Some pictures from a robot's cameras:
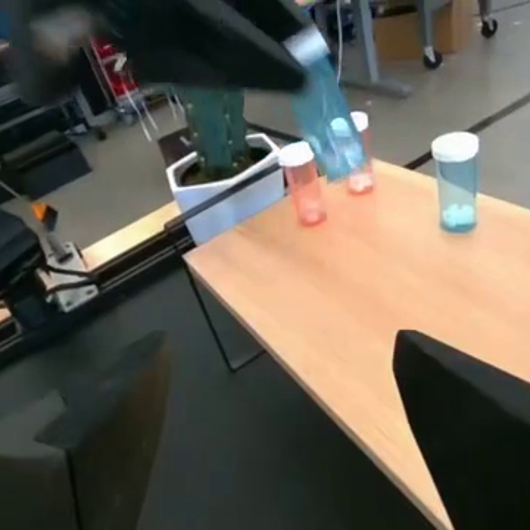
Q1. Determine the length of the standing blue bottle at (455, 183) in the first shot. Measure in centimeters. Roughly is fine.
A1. 7 cm.

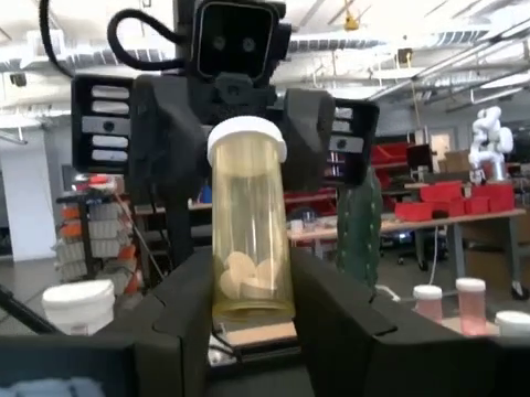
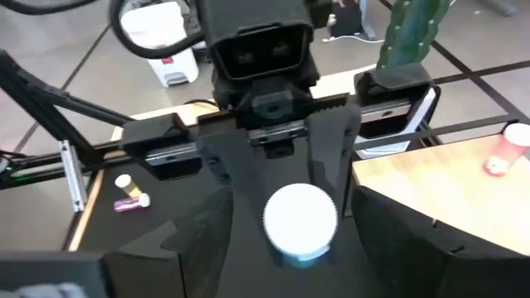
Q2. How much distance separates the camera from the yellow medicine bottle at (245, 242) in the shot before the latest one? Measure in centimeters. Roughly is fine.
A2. 10 cm.

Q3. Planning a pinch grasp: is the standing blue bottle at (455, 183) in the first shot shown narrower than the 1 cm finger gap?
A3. No.

